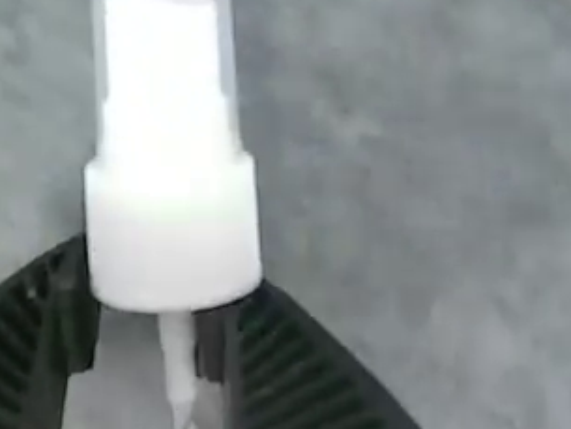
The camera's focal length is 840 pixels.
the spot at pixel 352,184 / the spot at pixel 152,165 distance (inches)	1.4
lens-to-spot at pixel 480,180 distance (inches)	5.5
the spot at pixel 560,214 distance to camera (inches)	5.7
